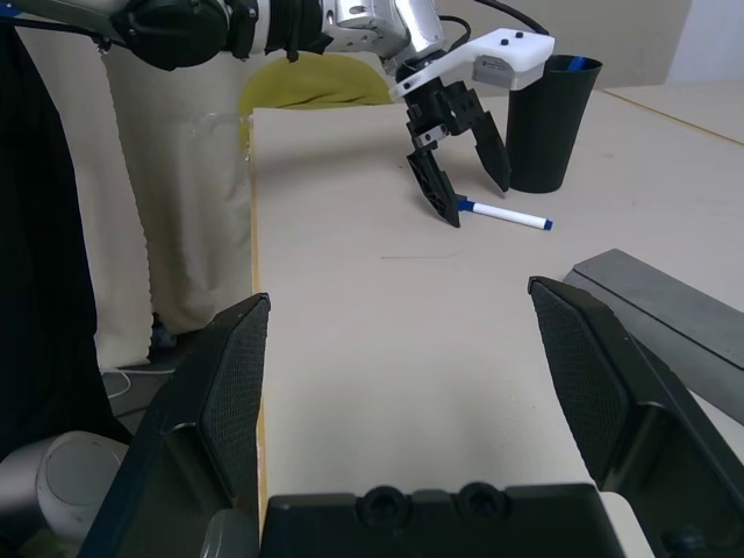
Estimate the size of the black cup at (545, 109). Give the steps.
True size ≈ 13.6 cm
Endpoints: (518, 190), (564, 55)
Size in the image = √((564 − 518)² + (190 − 55)²) = 143 px
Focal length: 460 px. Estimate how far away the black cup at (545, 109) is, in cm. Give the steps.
Depth = focal length × true size / size in the image = 460 × 13.6 / 143 = 43.7 cm
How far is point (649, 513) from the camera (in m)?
0.083
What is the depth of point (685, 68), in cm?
131.1
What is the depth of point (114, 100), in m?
1.053
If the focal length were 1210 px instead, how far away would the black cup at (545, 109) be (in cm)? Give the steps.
Depth = focal length × true size / size in the image = 1210 × 13.6 / 143 = 115.1 cm
